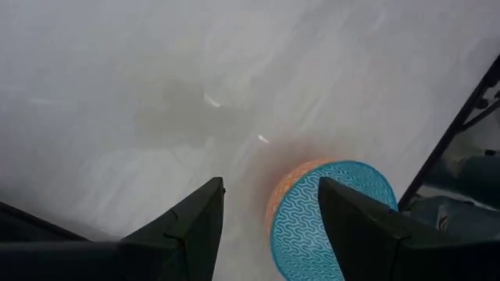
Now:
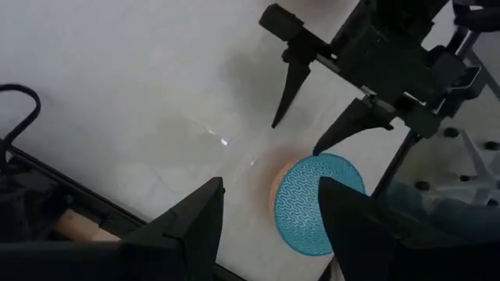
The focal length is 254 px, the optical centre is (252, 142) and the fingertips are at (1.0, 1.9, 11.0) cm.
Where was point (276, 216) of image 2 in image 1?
[275, 235]
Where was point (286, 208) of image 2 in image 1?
[289, 223]
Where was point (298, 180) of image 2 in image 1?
[306, 188]
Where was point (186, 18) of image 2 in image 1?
out of view
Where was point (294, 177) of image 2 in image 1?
[301, 185]
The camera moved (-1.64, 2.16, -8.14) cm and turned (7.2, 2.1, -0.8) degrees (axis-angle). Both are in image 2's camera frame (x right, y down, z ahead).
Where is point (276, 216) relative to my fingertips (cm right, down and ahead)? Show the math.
In image 1: (275, 235)
Lens distortion: small
With the camera's turn undone = (275, 235) rotated by (-7.2, -2.1, 0.8) degrees = (265, 273)
Shift in y = 273 - 216 = 57 px
Pixels from centre = 273 - 142 = 131 px
Depth = (focal length * move down - pixels from centre * move ahead) / shift = (254 * 2.16 - 131 * (-8.14)) / 57 = (548.64 - (-1066.34)) / 57 = 1614.98 / 57 = 28.3 cm
Right of the camera = (x - centre x) * depth / focal length = (276 - 252) * 28.3 / 254 = 2.7 cm
Down from the camera = (y - centre y) * depth / focal length = (216 - 142) * 28.3 / 254 = 8.2 cm
From the fingertips = (right, down, depth) - fingertips = (2.7, 8.2, 28.3) - (1.0, 1.9, 11.0) = (1.7, 6.3, 17.3) cm
Would the fingertips close on that exact spot? no
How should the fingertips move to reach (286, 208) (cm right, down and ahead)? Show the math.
In image 1: (289, 223)
Lens distortion: small
With the camera's turn undone = (289, 223) rotated by (-7.2, -2.1, 0.8) degrees = (280, 260)
Shift in y = 260 - 208 = 52 px
Pixels from centre = 260 - 142 = 118 px
Depth = (focal length * move down - pixels from centre * move ahead) / shift = (254 * 2.16 - 118 * (-8.14)) / 52 = (548.64 - (-960.52)) / 52 = 1509.16 / 52 = 29.0 cm
Right of the camera = (x - centre x) * depth / focal length = (286 - 252) * 29.0 / 254 = 3.9 cm
Down from the camera = (y - centre y) * depth / focal length = (208 - 142) * 29.0 / 254 = 7.5 cm
From the fingertips = (right, down, depth) - fingertips = (3.9, 7.5, 29.0) - (1.0, 1.9, 11.0) = (2.9, 5.6, 18.0) cm
Would the fingertips close on that exact spot? no
